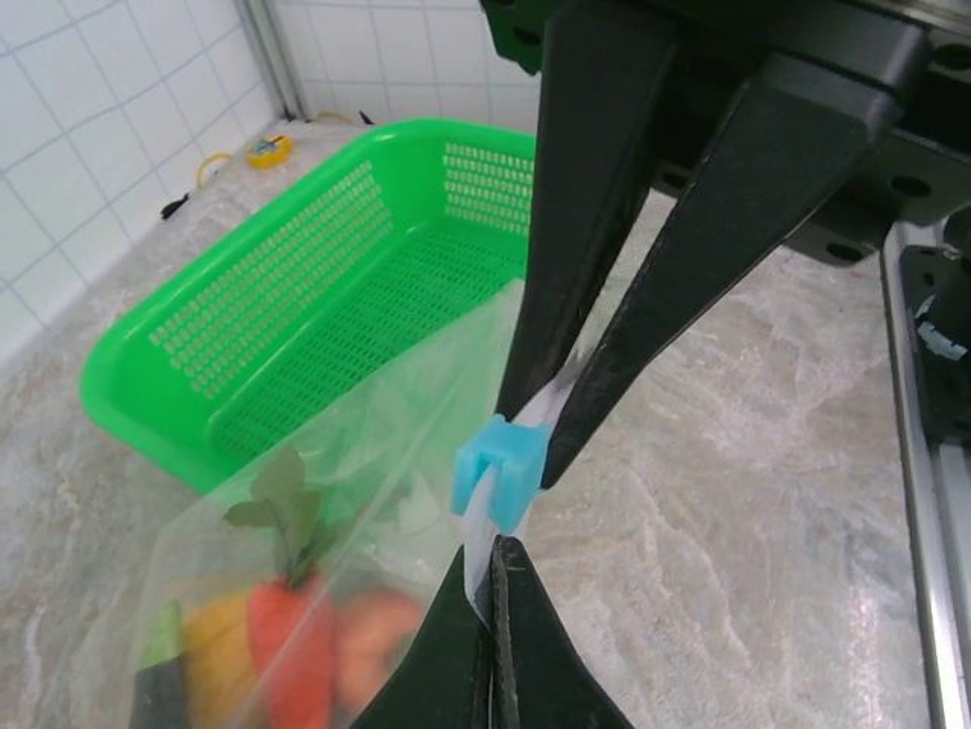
**Suppose the metal rail near x=926, y=501 gets flicked horizontally so it crosses the whole picture before leaving. Does it go left or right? Answer in JSON.**
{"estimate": "left"}

**Which way should I push the metal rail near x=926, y=501 to get it farther from the blue slider near x=502, y=465: right or left, from the camera's view? Answer in JSON.**
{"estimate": "right"}

**If both were the same real size, which would look bigger in the photo: the metal rail near x=926, y=501 or the blue slider near x=502, y=465? Answer in JSON.**
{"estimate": "the blue slider"}

